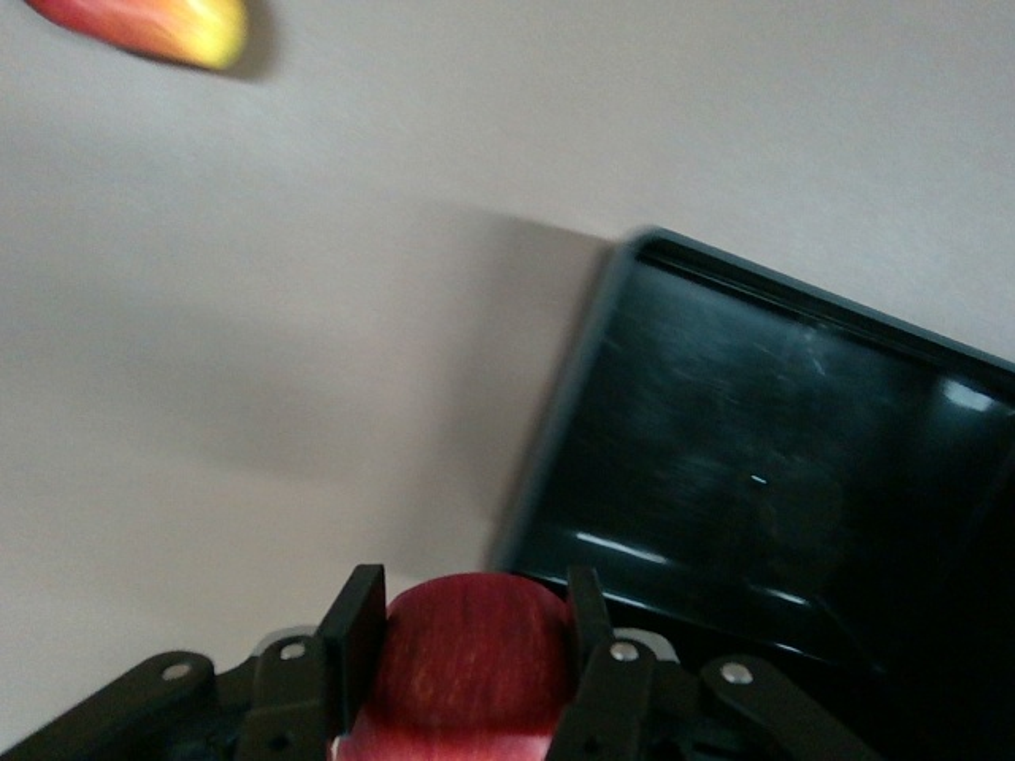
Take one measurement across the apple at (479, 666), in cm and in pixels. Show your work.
Actual size ≈ 4.1 cm
Endpoints: (379, 666), (574, 666)
Size in pixels = 574 - 379 = 195 px
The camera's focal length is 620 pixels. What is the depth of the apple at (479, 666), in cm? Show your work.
Depth = focal length * actual size / size in pixels = 620 * 4.1 / 195 = 13.0 cm
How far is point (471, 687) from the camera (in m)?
0.118
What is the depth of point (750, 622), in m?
0.438
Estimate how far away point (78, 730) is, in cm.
9.3
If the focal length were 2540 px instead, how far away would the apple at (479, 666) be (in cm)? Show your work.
Depth = focal length * actual size / size in pixels = 2540 * 4.1 / 195 = 53.4 cm
